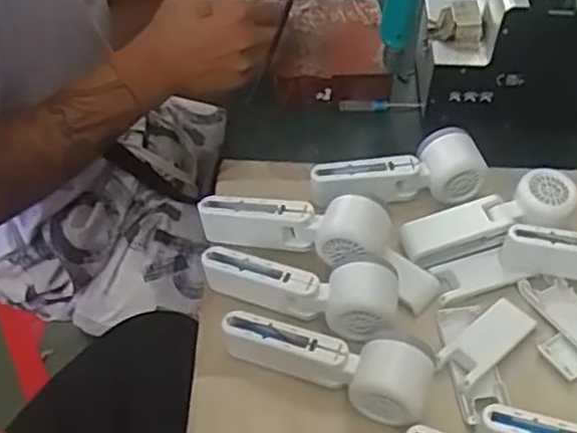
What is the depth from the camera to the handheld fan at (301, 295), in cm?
56.1
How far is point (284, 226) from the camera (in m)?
0.560
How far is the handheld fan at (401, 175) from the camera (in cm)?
64.4
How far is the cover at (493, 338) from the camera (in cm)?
56.3
